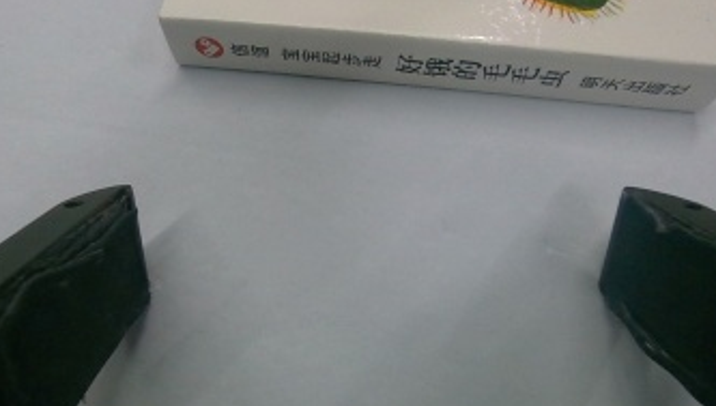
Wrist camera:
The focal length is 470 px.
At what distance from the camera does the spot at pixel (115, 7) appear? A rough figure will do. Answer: 0.12 m
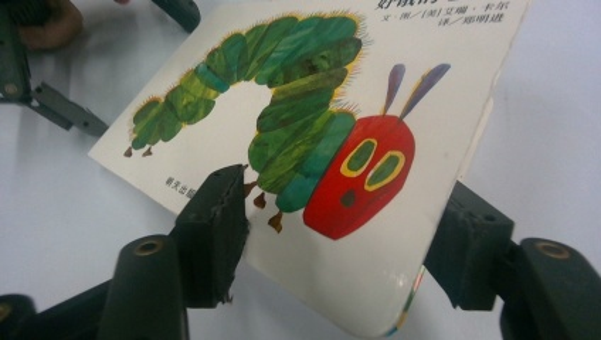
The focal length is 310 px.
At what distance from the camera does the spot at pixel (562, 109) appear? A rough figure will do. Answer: 0.15 m
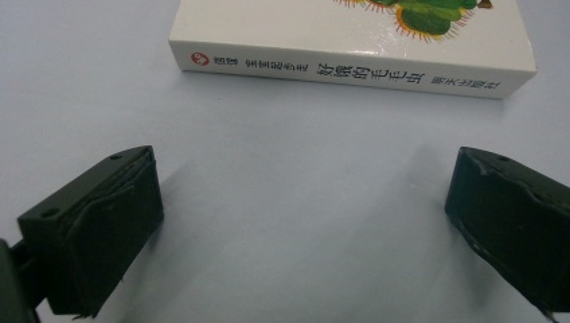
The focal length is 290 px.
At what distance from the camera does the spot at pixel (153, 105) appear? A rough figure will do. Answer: 0.11 m
